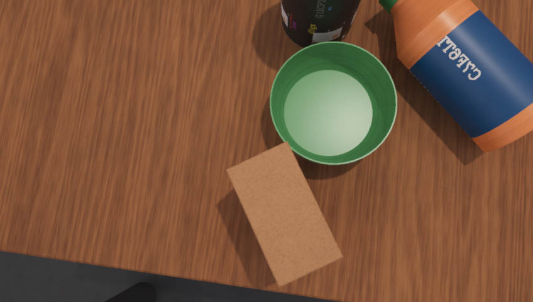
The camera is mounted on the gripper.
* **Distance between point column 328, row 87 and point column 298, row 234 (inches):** 6.2 inches
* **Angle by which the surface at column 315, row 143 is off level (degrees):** 0 deg
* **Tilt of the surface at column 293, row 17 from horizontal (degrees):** 90 deg
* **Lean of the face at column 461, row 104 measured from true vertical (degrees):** 21 deg
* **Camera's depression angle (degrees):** 82 deg
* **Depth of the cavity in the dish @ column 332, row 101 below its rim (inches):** 1.4 inches
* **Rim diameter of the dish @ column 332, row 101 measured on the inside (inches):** 3.9 inches
